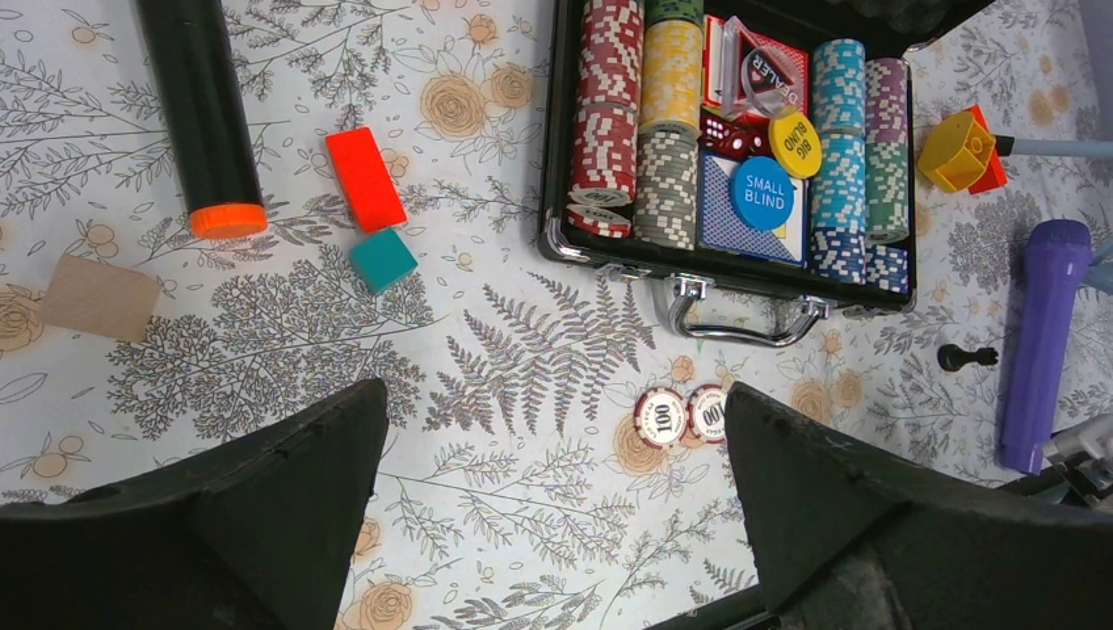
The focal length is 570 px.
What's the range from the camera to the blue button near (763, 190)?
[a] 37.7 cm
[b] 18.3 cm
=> a
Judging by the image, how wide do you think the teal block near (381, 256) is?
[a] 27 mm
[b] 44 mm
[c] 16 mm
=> a
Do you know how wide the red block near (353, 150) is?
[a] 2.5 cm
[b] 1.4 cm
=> a
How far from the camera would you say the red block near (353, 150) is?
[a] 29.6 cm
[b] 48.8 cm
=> a
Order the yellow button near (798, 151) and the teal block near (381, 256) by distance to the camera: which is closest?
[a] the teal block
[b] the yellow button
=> a
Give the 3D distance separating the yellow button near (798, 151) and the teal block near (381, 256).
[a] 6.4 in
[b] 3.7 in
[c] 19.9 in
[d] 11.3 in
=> d
